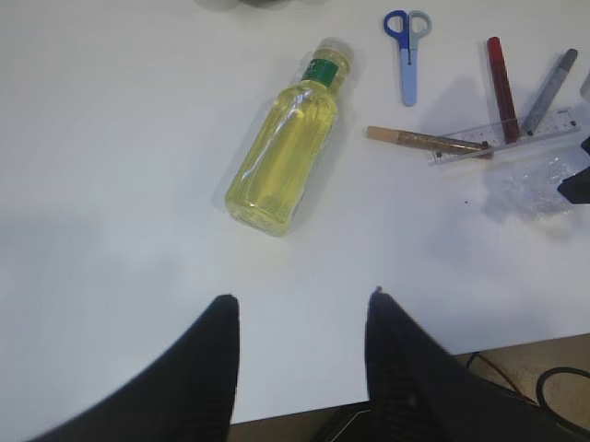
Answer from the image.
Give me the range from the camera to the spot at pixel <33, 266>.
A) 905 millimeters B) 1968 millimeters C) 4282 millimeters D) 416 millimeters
D) 416 millimeters
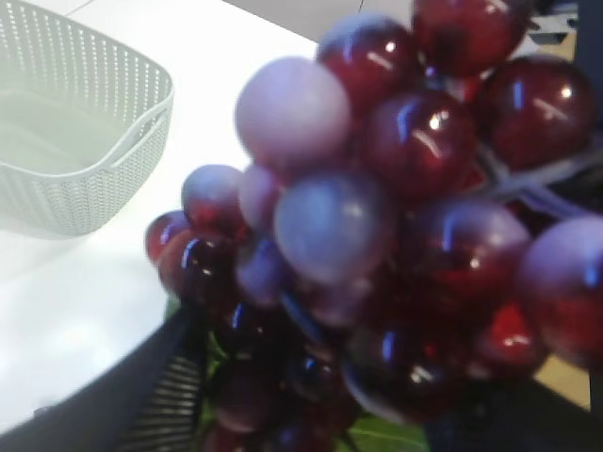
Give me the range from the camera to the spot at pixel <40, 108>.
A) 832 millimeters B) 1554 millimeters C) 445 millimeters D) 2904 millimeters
C) 445 millimeters
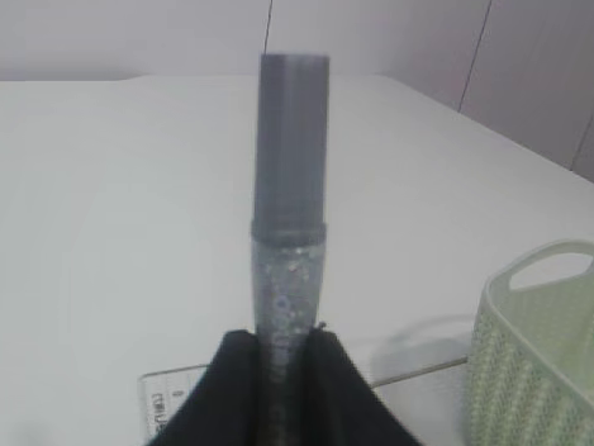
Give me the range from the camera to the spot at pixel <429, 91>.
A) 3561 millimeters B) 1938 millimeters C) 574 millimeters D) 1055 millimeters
D) 1055 millimeters
